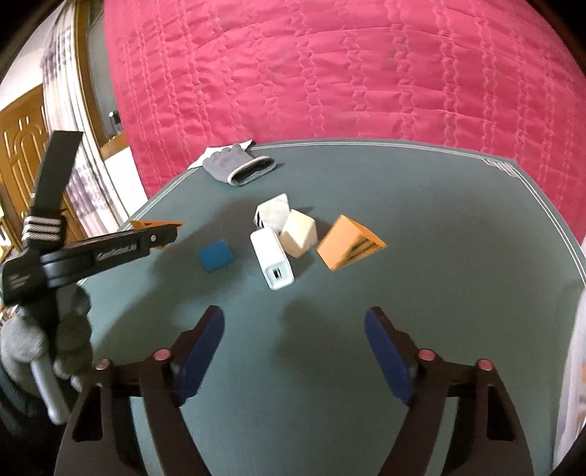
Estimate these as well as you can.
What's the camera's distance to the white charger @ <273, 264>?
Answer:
About 16.5 centimetres
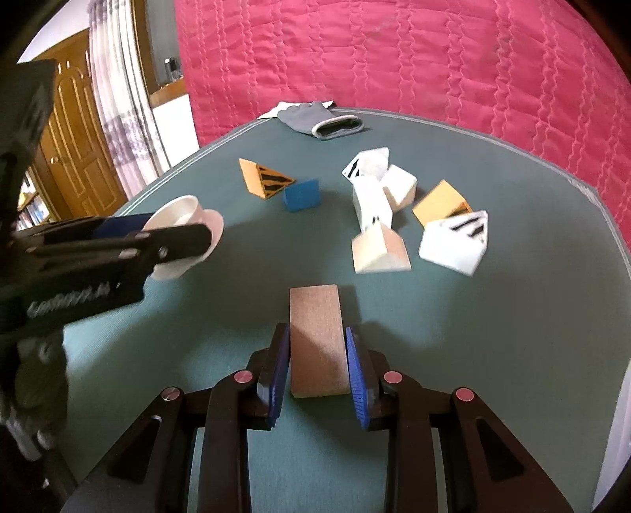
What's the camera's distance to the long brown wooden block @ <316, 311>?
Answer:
About 12.6 centimetres
